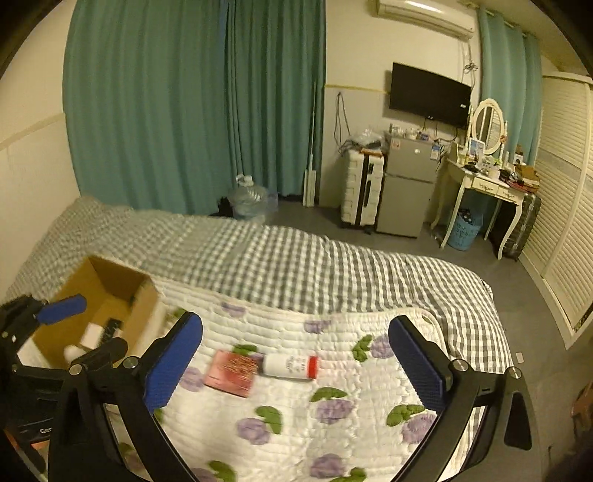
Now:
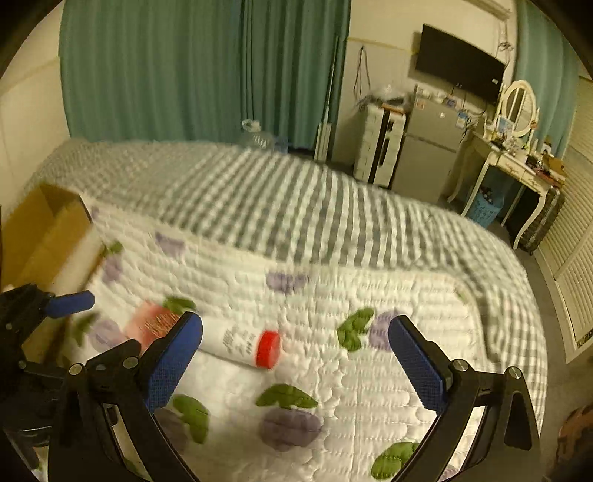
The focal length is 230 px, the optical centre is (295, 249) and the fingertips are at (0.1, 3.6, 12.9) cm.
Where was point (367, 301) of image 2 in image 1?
[367, 331]
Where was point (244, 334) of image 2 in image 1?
[298, 360]
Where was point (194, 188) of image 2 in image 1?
[236, 266]
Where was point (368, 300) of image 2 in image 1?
[368, 330]
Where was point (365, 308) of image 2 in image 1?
[367, 335]
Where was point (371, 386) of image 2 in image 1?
[377, 378]
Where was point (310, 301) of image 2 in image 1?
[334, 336]
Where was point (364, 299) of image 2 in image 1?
[365, 330]
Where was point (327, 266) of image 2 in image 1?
[340, 313]
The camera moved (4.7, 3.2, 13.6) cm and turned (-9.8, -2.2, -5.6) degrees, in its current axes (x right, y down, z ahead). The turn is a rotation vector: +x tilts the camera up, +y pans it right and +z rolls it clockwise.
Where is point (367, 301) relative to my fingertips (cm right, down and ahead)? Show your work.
Same point in image 1: (367, 331)
Lens distortion: small
With the camera's turn undone = (367, 331) rotated by (9.8, 2.2, 5.6) degrees = (367, 296)
Parallax in y = 296 − 301 = -5 px, too small to triangulate
Estimated depth ≈ 20.1 cm
Right of the camera ≈ 6.6 cm
Down from the camera ≈ 4.9 cm
Offset = (right, down, depth) − fingertips = (6.6, 4.9, 20.1) − (0.1, 3.6, 12.9) = (6.5, 1.3, 7.2) cm
Between the fingers? no
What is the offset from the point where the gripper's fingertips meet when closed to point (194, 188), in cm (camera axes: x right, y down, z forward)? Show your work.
Same point in image 1: (236, 266)
Lens distortion: too large to triangulate
Estimated depth ≈ 28.1 cm
Right of the camera ≈ -13.8 cm
Down from the camera ≈ -8.1 cm
Offset = (right, down, depth) − fingertips = (-13.8, -8.1, 28.1) − (0.1, 3.6, 12.9) = (-13.9, -11.7, 15.2) cm
Between the fingers? no
